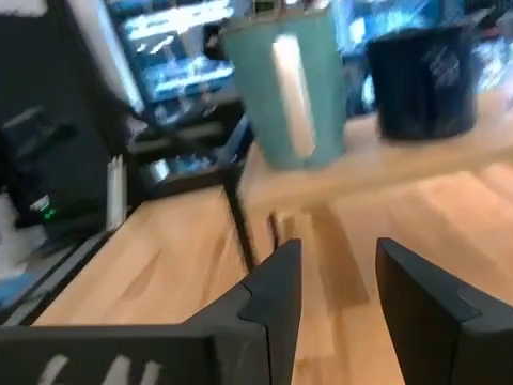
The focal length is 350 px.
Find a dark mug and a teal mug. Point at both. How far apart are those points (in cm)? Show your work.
Dark mug: at (421, 63), depth ≈ 25.8 cm
Teal mug: at (280, 47), depth ≈ 23.8 cm
Offset in the image plane ≈ 10.4 cm
Depth offset = 25.8 - 23.8 = 2.0 cm
Total distance = sqrt(offset in the image plane^2 + depth offset^2) = sqrt(10.4^2 + 2.0^2) = 10.6 cm
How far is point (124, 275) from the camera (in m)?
0.484
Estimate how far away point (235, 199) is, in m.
0.243
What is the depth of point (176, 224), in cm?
61.4
